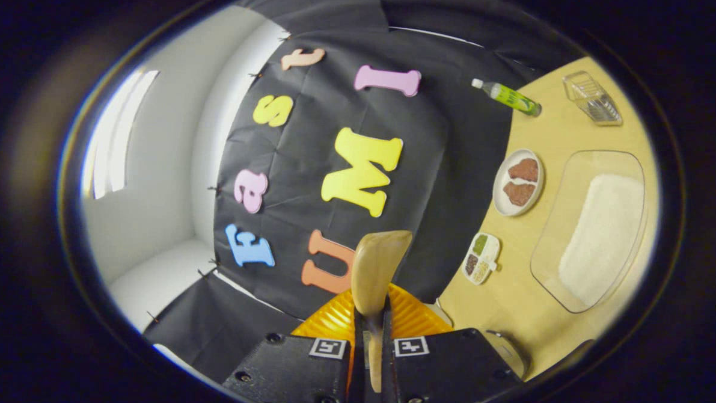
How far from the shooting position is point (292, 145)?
2.704 ft

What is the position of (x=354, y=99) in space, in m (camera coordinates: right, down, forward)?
(-0.020, -0.519, 0.755)

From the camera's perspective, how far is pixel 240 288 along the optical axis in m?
0.886

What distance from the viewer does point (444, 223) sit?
0.703m

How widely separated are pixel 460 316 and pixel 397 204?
20.86 inches

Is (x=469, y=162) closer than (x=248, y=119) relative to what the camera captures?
Yes

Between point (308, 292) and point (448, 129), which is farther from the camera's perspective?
point (308, 292)

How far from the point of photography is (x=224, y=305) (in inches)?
28.76

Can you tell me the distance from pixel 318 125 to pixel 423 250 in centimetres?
76.4

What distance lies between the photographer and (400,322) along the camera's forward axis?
7.5 cm

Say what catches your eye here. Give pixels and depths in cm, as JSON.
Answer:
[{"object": "wooden spoon", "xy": [376, 270], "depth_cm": 8.9}]

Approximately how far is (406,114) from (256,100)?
0.842 meters

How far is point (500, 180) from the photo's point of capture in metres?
0.555

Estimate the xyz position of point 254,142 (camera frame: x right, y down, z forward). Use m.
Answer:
(-0.546, -0.357, 0.870)

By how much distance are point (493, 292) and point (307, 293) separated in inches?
31.37

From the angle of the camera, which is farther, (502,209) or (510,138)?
(510,138)

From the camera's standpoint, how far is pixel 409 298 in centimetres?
10.0

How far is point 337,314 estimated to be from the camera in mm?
85
